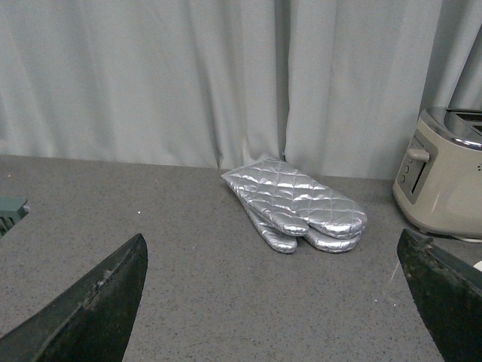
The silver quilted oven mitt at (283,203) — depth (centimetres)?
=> 55
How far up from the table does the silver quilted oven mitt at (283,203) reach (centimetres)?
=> 5
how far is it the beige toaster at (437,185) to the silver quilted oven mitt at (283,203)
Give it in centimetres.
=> 25
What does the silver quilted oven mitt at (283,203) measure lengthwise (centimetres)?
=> 28
